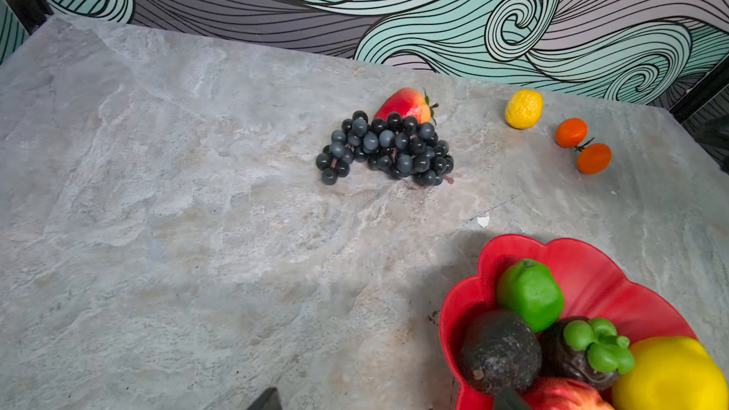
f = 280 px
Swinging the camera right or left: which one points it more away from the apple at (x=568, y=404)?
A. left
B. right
A
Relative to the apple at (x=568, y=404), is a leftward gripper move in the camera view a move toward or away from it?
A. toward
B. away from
B
